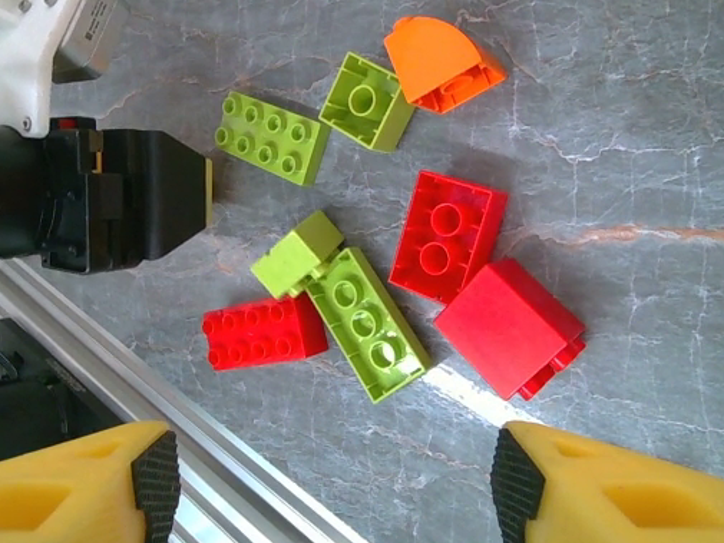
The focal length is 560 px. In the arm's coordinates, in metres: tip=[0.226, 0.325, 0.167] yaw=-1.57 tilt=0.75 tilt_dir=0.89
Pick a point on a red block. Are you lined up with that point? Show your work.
Red block: at (509, 327)
Where the gripper would land if it went straight down: (539, 336)
Gap right in the picture: about -0.010 m
Gap up in the picture: about 0.002 m
Picture right, in the arm's axes = (cos(yaw), sin(yaw)) = (cos(-1.57), sin(-1.57)) = (0.001, -1.000)
Picture up, in the arm's axes = (-sin(yaw), cos(yaw)) = (1.000, 0.001)
Move = gap right * picture right + gap up * picture up = -0.010 * (0.001, -1.000) + 0.002 * (1.000, 0.001) = (0.002, 0.010) m
New position = tip + move = (0.226, 0.325) + (0.002, 0.010) = (0.228, 0.335) m
Distance to move = sqrt(0.002^2 + 0.010^2) = 0.010 m
Lined up (within 0.02 m)? 0.010 < 0.02, so yes
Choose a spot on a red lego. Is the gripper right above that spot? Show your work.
Red lego: at (264, 333)
Where the gripper would land if it went straight down: (539, 336)
Gap right in the picture: about -0.135 m
Gap up in the picture: about -0.014 m
Picture right, in the arm's axes = (cos(yaw), sin(yaw)) = (cos(-1.57), sin(-1.57)) = (0.001, -1.000)
Picture up, in the arm's axes = (-sin(yaw), cos(yaw)) = (1.000, 0.001)
Move = gap right * picture right + gap up * picture up = -0.135 * (0.001, -1.000) + (-0.014) * (1.000, 0.001) = (-0.014, 0.135) m
New position = tip + move = (0.226, 0.325) + (-0.014, 0.135) = (0.212, 0.460) m
Distance to move = sqrt((-0.014)^2 + 0.135^2) = 0.136 m
Lined up (within 0.02 m)? 0.136 >= 0.02, so no
